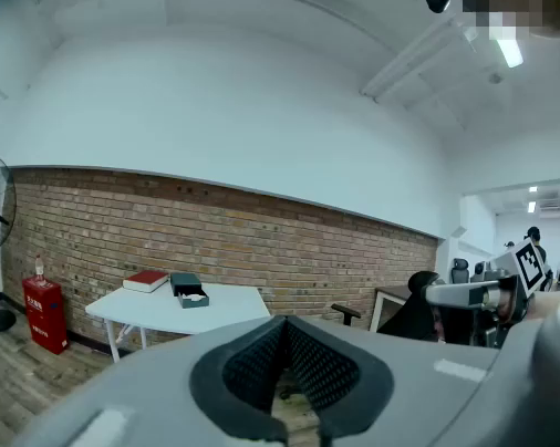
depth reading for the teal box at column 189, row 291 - 78.2 centimeters
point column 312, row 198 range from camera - 118.8 centimeters
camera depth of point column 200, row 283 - 83.5 centimeters
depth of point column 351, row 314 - 111.6 centimeters
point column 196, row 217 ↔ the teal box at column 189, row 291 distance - 50.7 centimeters
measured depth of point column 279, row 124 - 115.4 centimeters
